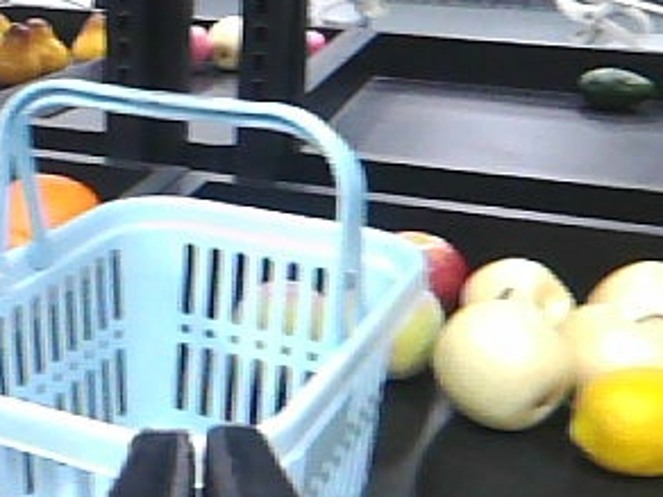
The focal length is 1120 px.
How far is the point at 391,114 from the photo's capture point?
1.52 m

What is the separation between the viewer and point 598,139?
1457 millimetres

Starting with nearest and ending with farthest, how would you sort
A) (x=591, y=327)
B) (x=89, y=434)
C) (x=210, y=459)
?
1. (x=210, y=459)
2. (x=89, y=434)
3. (x=591, y=327)

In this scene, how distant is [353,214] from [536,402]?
0.980 ft

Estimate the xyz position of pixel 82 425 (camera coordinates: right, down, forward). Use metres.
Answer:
(-0.091, 0.065, 0.405)

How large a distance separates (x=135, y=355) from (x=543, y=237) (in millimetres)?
406

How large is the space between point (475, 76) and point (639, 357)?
3.434 feet

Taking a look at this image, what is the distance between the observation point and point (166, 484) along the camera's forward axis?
100 mm

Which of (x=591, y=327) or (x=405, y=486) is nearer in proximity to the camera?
(x=405, y=486)

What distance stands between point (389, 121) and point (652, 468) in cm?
84.3

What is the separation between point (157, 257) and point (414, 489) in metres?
0.20

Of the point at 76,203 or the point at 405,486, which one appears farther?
the point at 76,203

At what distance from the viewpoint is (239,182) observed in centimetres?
100.0

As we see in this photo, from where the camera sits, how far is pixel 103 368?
65.6 centimetres

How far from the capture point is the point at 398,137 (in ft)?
4.61

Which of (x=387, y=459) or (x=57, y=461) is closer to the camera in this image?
(x=57, y=461)

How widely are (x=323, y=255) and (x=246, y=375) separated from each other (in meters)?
0.09

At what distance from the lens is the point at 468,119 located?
1519mm

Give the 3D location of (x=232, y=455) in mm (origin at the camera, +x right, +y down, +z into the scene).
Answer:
(-10, 20, 109)

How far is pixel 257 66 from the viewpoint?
0.99 m

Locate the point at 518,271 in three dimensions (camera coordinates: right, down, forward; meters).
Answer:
(0.134, 0.016, 0.837)

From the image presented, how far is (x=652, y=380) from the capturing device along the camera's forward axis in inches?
27.65

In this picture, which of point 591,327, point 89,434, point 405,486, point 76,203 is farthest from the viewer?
point 76,203
